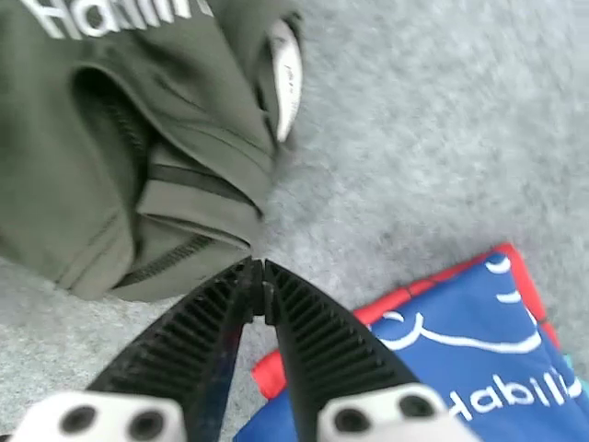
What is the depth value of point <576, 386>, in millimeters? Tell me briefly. Roughly 200 millimeters.
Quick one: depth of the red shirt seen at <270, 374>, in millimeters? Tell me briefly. I'd estimate 209 millimeters.
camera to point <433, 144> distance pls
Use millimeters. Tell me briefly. Depth: 195 millimeters.
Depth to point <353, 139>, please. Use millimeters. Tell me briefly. About 192 millimeters from the camera.
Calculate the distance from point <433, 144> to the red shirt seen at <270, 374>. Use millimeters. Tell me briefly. 137 millimeters
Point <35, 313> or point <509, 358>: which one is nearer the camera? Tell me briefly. Pretty sure it's point <509, 358>.
